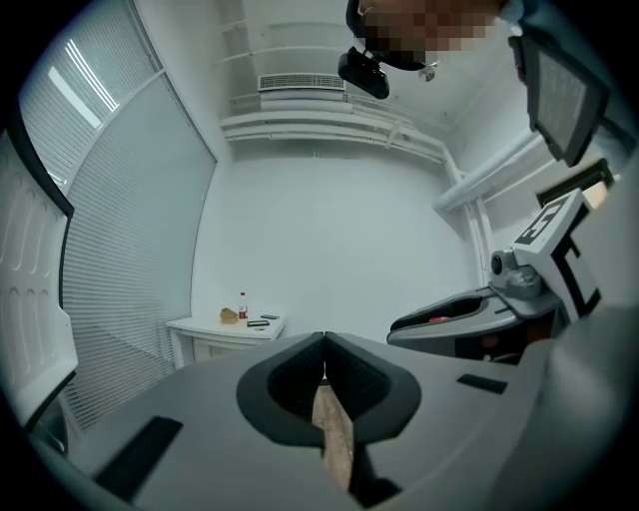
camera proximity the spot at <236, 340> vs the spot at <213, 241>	The spot at <236, 340>
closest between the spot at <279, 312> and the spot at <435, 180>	The spot at <279, 312>
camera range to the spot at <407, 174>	5.9 ft
